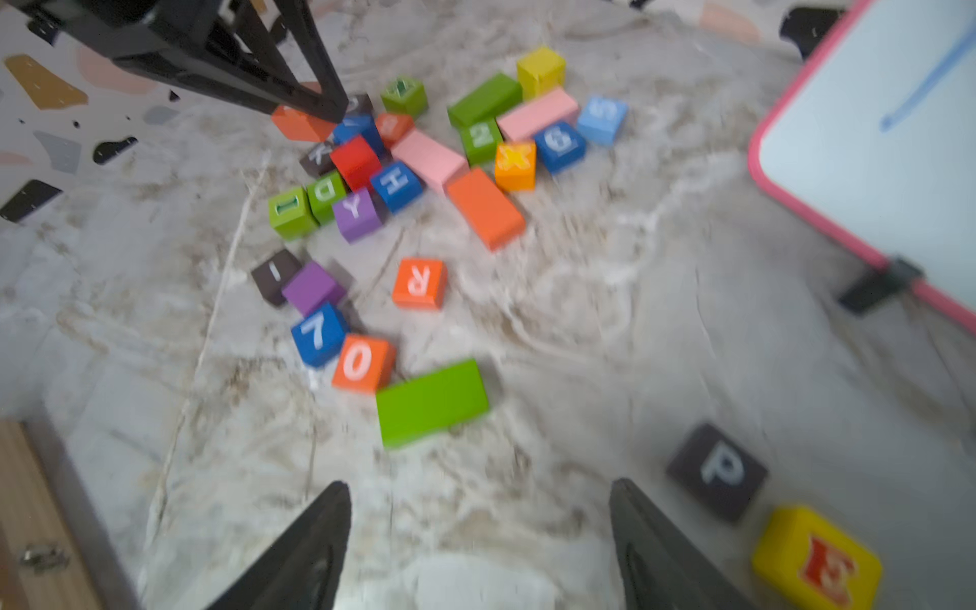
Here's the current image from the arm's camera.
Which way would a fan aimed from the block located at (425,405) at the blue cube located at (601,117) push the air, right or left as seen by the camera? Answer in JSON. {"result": "right"}
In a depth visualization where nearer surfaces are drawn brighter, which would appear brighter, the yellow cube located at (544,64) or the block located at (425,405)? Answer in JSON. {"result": "the block"}
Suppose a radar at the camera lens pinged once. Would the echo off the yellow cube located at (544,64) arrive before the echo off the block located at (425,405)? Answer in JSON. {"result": "no"}
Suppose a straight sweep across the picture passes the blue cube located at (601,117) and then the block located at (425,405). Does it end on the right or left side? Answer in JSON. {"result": "left"}
